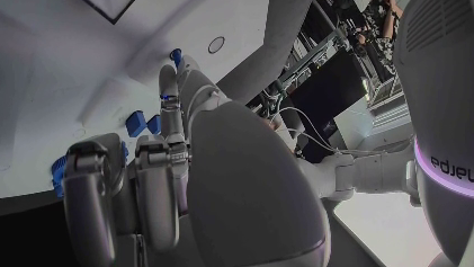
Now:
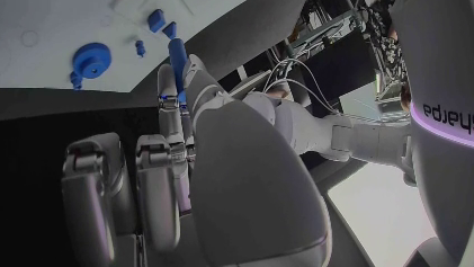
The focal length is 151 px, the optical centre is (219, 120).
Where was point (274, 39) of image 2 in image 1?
[264, 85]
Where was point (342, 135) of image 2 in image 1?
[345, 174]
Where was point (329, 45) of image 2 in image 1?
[316, 70]
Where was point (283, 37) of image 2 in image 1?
[272, 80]
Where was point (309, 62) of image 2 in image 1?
[298, 91]
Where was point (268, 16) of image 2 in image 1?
[257, 71]
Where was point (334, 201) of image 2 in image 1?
[341, 217]
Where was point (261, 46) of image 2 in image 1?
[252, 94]
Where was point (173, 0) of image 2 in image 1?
[153, 97]
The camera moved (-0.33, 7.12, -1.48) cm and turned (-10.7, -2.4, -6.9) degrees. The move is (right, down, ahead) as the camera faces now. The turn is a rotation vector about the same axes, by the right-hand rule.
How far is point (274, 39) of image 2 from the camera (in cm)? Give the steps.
Same point in image 1: (264, 85)
Lens distortion: too large to triangulate
Depth ≈ 56.6 cm
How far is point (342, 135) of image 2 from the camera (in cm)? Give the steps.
Same point in image 1: (345, 174)
Lens distortion: too large to triangulate
Depth ≈ 35.5 cm
